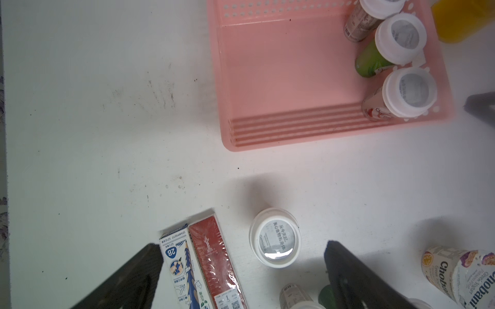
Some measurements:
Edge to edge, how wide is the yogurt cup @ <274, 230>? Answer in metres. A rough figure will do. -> 0.07 m
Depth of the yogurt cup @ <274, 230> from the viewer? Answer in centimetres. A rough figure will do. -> Its depth is about 23 cm.
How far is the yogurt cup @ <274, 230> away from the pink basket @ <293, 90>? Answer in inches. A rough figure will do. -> Approximately 9 in.
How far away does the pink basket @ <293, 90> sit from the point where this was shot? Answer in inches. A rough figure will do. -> The pink basket @ <293, 90> sits about 13 in away.
